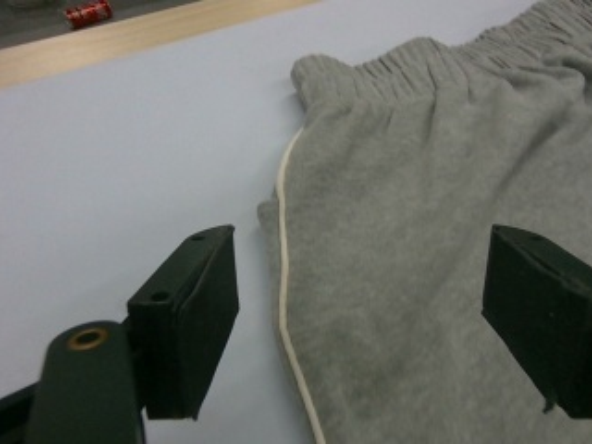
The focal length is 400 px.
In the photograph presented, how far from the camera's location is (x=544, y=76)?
237 mm

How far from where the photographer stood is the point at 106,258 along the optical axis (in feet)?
0.600

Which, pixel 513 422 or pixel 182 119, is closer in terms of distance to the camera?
pixel 513 422

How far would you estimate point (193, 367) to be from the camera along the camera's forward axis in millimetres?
74

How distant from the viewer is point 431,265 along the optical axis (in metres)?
0.181

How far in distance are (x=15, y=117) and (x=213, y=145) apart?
0.354 feet

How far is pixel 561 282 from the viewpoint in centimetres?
6.9

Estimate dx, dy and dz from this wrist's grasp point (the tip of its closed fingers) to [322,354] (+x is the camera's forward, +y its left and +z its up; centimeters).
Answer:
(4.5, 0.8, -4.5)

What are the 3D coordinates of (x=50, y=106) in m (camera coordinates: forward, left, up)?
(0.234, 0.136, 0.064)

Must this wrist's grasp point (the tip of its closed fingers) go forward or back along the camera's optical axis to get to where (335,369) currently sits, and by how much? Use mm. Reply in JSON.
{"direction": "forward", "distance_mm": 42}

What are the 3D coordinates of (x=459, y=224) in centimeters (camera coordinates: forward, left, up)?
(19.4, -8.2, -0.1)

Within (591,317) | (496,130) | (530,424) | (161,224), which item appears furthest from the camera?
(496,130)

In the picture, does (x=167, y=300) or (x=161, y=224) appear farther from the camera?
(x=161, y=224)

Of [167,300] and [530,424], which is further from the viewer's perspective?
[530,424]

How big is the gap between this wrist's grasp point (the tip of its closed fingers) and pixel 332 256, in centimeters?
7.1

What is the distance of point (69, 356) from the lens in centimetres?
6.3

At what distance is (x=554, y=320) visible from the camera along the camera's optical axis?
2.80 inches

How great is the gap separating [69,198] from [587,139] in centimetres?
29.4

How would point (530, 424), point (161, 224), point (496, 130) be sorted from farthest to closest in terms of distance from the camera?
point (496, 130) → point (161, 224) → point (530, 424)

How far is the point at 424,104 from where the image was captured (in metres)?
0.231

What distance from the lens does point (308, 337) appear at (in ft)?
0.529

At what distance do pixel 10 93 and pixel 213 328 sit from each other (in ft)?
0.755

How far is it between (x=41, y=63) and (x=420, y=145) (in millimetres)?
267

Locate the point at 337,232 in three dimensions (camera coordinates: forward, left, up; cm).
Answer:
(19.0, -2.0, -0.5)

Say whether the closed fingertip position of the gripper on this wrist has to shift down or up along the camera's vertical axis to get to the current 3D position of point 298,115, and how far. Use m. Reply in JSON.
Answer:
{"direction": "up", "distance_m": 0.070}

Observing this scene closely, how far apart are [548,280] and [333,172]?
0.145 meters

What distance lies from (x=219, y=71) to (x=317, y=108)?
0.076 m
